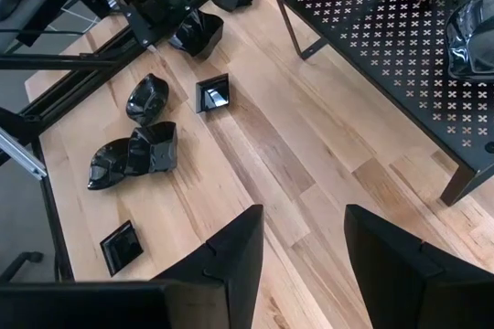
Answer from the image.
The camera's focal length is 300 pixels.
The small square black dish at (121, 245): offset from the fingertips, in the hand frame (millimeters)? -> Left by 258 mm / down by 223 mm / forward by 287 mm
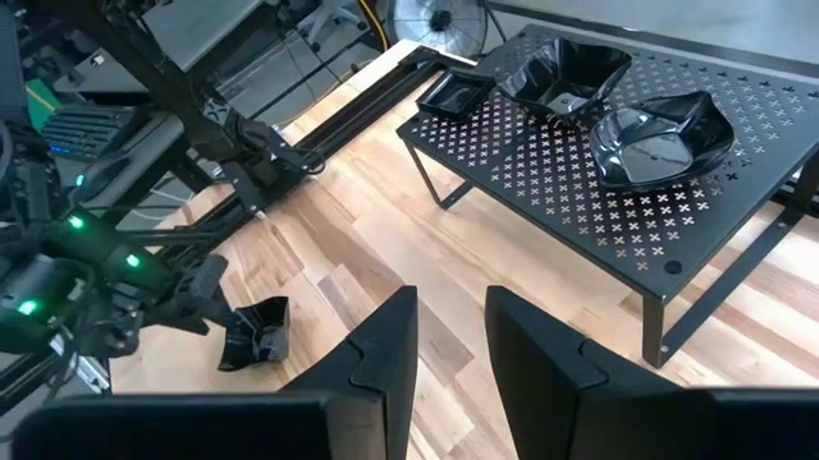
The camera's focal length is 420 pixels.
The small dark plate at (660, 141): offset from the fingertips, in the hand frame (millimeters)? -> Right by 161 mm / up by 12 mm / forward by 199 mm
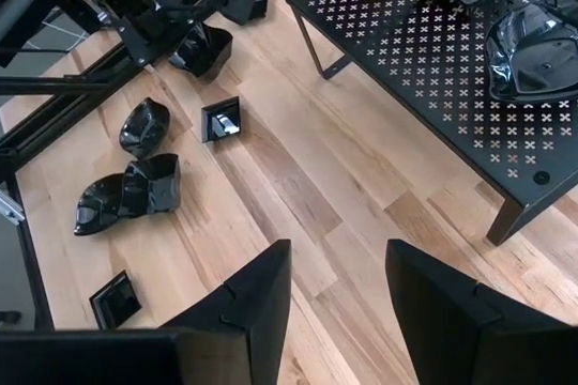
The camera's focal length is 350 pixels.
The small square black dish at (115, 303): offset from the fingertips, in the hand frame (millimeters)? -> Left by 267 mm / down by 238 mm / forward by 273 mm
